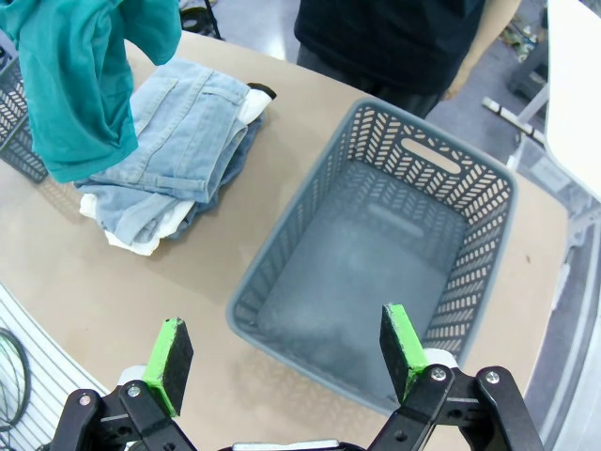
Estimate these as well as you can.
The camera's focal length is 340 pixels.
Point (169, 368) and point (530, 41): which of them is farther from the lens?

Point (530, 41)

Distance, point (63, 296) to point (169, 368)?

439 mm

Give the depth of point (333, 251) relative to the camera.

443 mm

